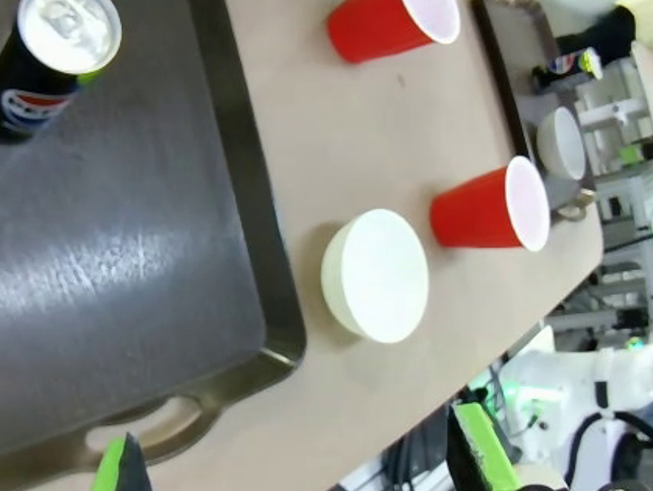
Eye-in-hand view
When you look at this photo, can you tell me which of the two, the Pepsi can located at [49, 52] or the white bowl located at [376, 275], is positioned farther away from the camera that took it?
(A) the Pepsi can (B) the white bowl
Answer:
B
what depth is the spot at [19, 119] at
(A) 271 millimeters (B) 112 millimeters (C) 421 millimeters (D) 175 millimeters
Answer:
A
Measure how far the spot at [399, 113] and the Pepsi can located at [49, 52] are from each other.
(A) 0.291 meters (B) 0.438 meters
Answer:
B
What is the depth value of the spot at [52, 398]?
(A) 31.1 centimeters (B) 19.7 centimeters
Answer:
A
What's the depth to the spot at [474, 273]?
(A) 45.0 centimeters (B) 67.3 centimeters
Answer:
B
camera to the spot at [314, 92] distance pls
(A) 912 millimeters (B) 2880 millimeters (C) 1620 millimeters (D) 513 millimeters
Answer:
D
